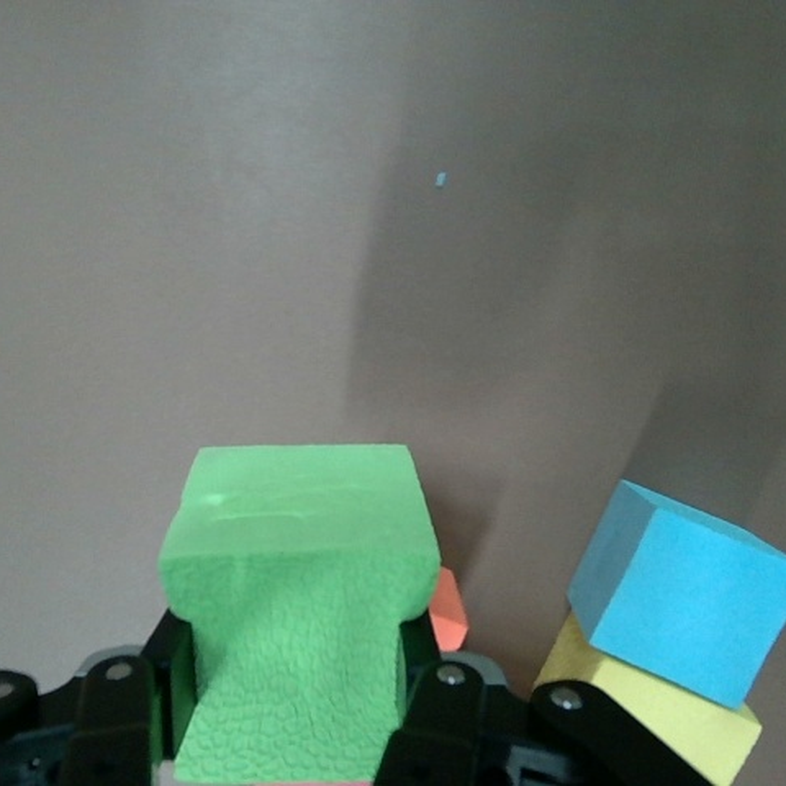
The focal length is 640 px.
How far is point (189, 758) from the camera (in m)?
0.147
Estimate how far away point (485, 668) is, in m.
0.125
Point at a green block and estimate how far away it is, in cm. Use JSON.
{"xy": [300, 549], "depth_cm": 13.5}
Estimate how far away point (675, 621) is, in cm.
23.7
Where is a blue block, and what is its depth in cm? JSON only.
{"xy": [680, 593], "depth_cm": 23.6}
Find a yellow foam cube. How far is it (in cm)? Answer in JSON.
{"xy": [713, 736], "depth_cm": 24.0}
